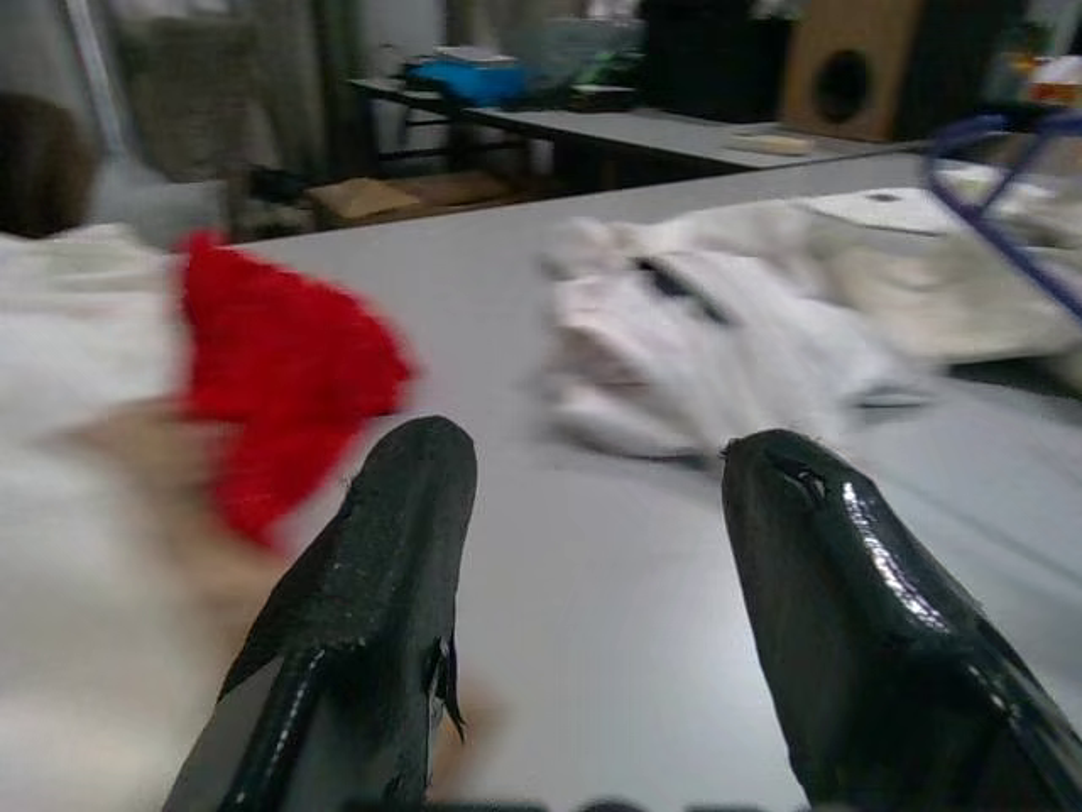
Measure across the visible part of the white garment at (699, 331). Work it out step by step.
True size ≈ 16.5 cm
Endpoints: (558, 341), (865, 321)
Size in pixels = sqrt((865 - 558)^2 + (341 - 321)^2) = 308 px
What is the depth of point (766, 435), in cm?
9.1
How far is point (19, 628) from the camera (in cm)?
12.6
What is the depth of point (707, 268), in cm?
34.6
